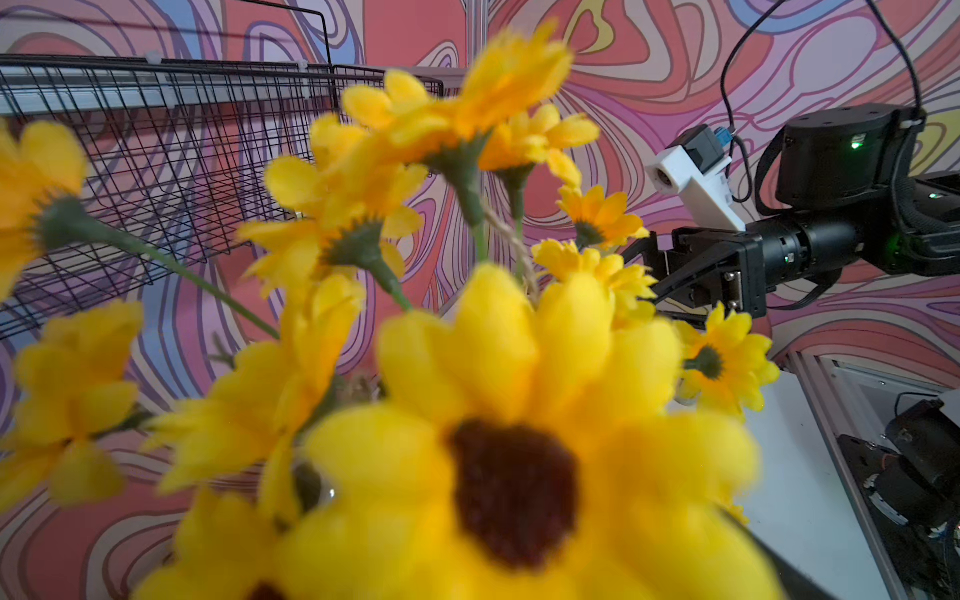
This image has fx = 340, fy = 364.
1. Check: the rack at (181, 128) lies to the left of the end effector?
yes
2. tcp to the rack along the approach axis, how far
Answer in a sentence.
Along where the gripper points, the separation between its tips and the rack is 28.6 cm.
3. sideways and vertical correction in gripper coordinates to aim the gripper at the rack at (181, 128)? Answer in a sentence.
In the gripper's own frame, pointing the fingers straight at the rack at (181, 128) calls for a shift of 28.3 cm left and 7.7 cm up.
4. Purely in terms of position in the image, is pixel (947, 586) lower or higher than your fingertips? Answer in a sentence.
In the image, pixel (947, 586) appears lower than the fingertips.
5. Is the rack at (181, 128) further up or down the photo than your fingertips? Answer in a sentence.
The rack at (181, 128) is further up in the photo.
